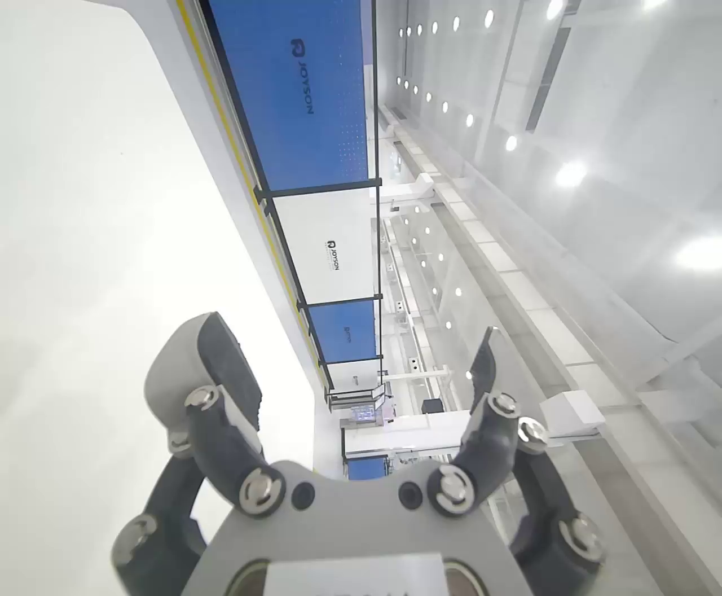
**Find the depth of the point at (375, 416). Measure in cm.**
446.6

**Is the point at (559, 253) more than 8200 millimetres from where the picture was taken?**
No.

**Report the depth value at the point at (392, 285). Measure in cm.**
626.0

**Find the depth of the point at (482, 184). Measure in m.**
4.770

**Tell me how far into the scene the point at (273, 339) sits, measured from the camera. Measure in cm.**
60.9

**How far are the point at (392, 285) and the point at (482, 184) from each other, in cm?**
271.6

